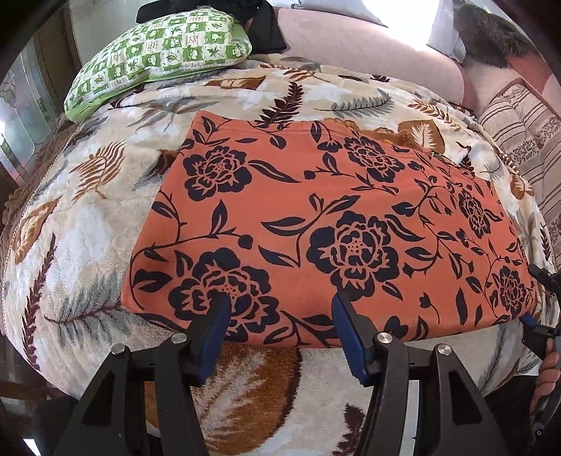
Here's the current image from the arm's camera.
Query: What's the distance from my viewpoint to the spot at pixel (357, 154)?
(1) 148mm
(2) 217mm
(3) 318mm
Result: 2
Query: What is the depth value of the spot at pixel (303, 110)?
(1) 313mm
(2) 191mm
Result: 1
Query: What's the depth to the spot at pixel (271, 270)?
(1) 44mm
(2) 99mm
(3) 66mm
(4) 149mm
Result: 4
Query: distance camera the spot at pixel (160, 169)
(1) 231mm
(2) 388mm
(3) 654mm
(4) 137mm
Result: 1
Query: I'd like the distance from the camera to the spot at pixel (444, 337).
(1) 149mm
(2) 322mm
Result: 1
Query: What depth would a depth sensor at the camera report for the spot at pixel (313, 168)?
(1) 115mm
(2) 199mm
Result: 2
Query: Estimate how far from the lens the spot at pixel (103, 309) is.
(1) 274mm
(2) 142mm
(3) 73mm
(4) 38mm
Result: 2
